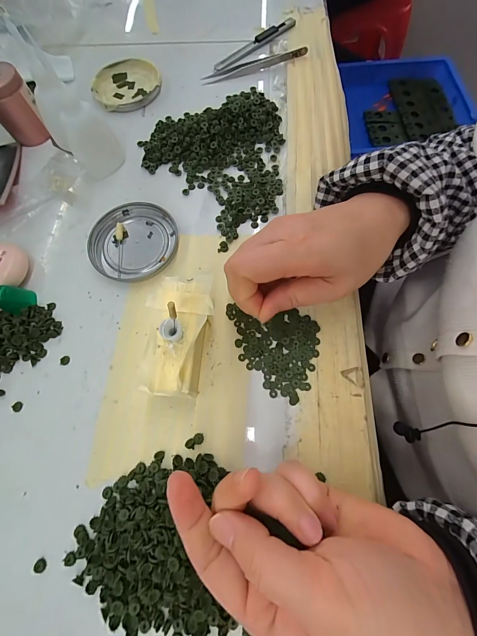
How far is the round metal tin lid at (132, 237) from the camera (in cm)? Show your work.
Endpoints: (87, 242), (178, 242)
Physical size ≈ 8.3 cm
Size in the image = 178 − 87 = 91 px
Focal length ≈ 310 px
Depth = focal length × physical size ÷ size in the image = 310 × 8.3 ÷ 91 = 28.3 cm
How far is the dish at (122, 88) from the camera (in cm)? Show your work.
Endpoints: (91, 85), (161, 85)
Physical size ≈ 8.3 cm
Size in the image = 161 − 91 = 70 px
Depth = focal length × physical size ÷ size in the image = 310 × 8.3 ÷ 70 = 36.8 cm
